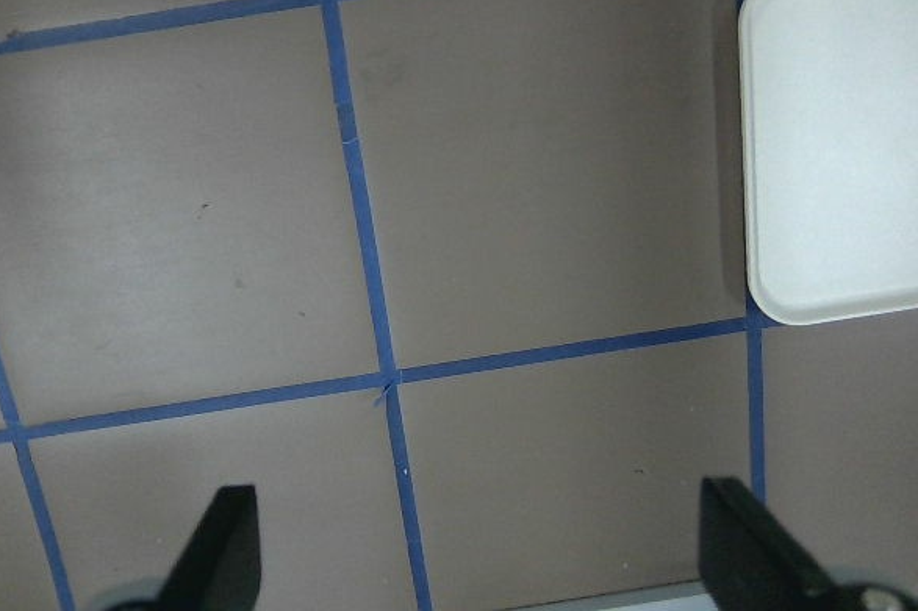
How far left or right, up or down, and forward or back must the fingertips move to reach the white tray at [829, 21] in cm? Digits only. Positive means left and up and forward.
(-22.7, +15.3, +28.4)

